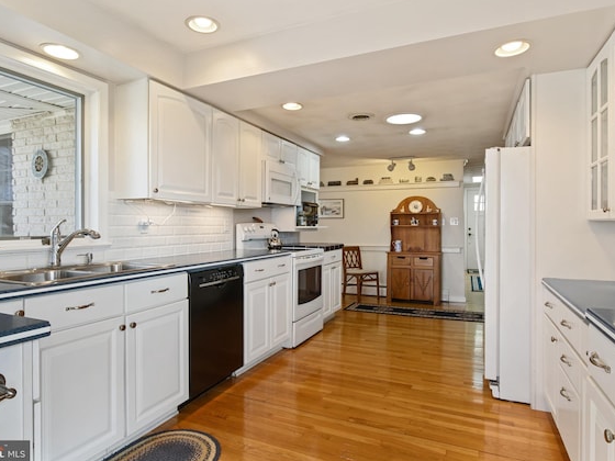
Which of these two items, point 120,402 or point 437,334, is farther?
point 437,334

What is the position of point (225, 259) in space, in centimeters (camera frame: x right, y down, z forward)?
(-60, 21, 277)

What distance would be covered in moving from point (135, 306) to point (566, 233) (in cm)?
263

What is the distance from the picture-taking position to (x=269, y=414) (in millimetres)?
2372

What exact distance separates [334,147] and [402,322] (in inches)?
96.3

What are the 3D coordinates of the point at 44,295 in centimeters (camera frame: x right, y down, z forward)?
(-107, 27, 155)

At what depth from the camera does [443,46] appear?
207 cm

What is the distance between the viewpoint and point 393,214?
6333mm

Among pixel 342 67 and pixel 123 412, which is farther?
pixel 342 67

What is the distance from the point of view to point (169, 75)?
8.57 ft

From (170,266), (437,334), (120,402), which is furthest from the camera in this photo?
(437,334)

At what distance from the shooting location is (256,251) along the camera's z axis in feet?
11.9

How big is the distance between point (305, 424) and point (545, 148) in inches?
90.6

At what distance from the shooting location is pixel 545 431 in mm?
2202

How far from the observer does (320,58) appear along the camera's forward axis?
2.27 m

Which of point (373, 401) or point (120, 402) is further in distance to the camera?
point (373, 401)

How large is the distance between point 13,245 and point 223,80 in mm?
1595

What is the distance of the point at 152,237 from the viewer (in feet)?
9.58

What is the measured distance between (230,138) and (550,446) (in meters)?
3.10

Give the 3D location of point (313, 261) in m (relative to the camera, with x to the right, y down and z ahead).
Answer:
(0.06, 0.33, 4.07)

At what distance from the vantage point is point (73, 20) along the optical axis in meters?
1.98

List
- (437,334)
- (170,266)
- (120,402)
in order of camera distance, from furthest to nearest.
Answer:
(437,334)
(170,266)
(120,402)

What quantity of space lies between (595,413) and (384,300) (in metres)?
4.80
